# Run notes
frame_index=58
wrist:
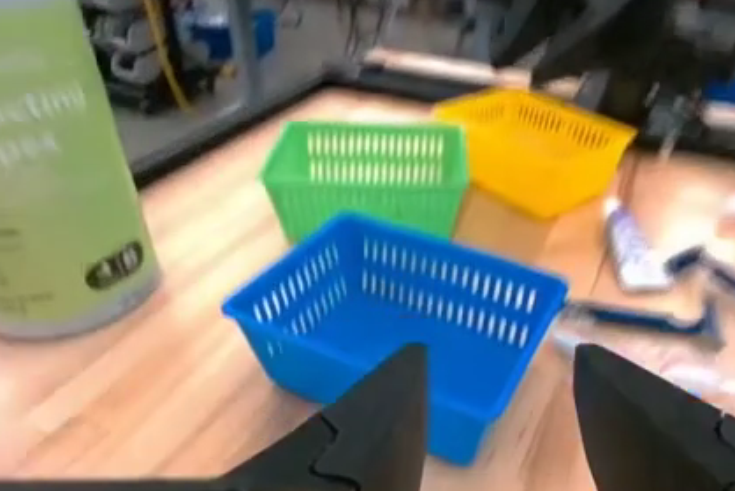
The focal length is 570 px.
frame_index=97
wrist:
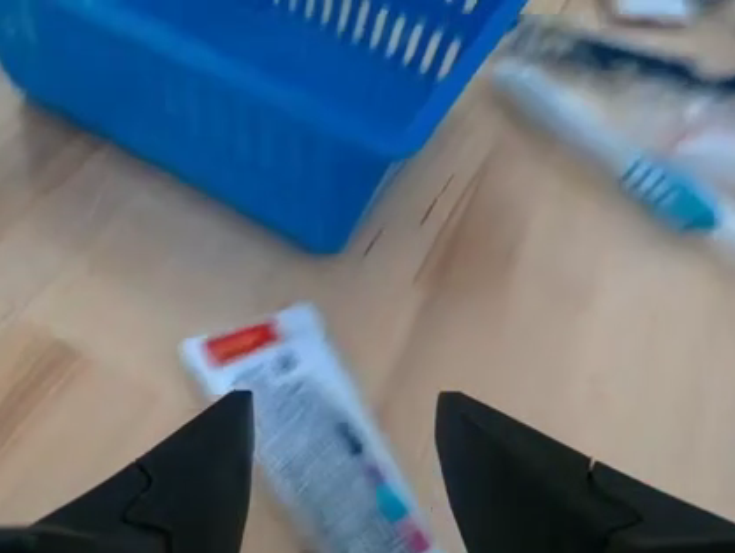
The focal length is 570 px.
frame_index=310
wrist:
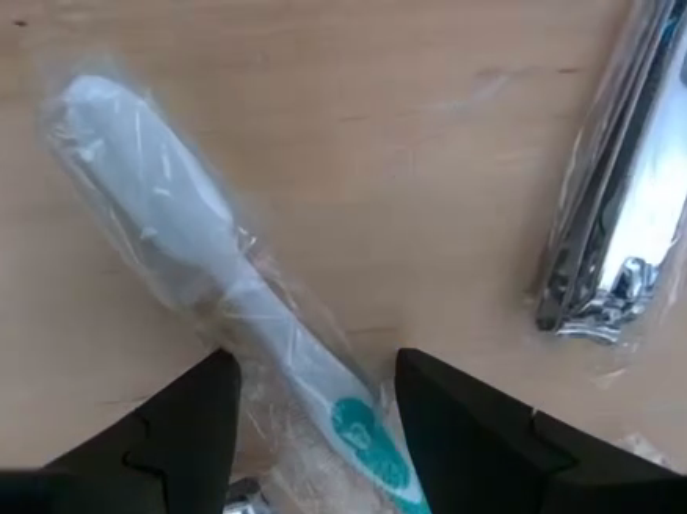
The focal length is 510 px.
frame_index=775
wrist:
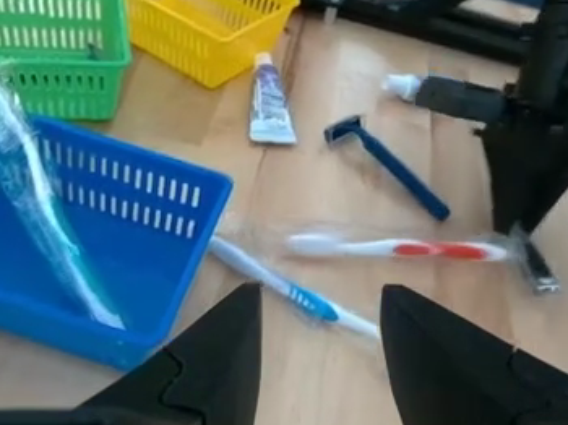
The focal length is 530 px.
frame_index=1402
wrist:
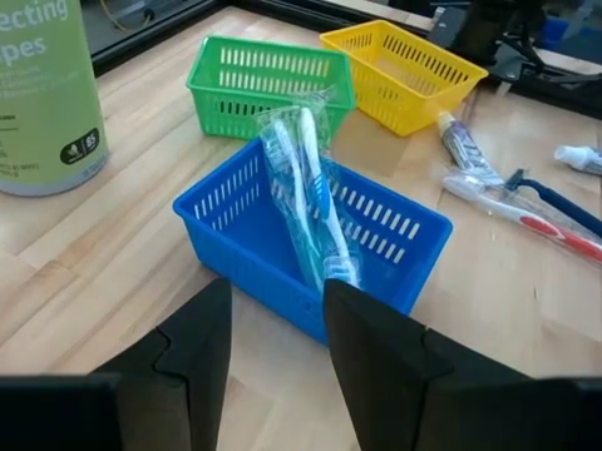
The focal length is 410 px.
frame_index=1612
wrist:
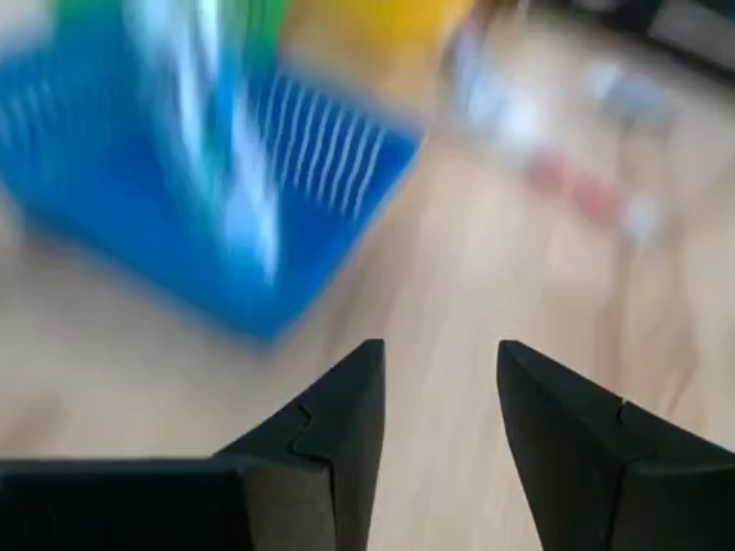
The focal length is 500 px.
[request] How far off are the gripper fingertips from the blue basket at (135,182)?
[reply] 19.9 centimeters
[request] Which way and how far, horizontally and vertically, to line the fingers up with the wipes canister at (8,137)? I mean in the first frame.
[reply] left: 22.6 centimeters, then up: 2.4 centimeters
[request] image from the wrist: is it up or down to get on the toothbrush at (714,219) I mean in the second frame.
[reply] up
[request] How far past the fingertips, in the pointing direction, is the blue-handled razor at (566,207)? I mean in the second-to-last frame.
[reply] 25.6 centimeters
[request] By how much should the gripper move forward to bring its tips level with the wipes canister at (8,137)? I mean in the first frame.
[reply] 18.1 centimeters
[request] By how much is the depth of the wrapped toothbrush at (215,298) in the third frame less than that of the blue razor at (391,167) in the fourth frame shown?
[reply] 30.5 centimeters
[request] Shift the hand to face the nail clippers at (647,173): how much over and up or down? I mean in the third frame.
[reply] right: 5.8 centimeters, then up: 4.4 centimeters
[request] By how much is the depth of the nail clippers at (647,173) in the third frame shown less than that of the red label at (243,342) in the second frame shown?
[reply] 5.5 centimeters
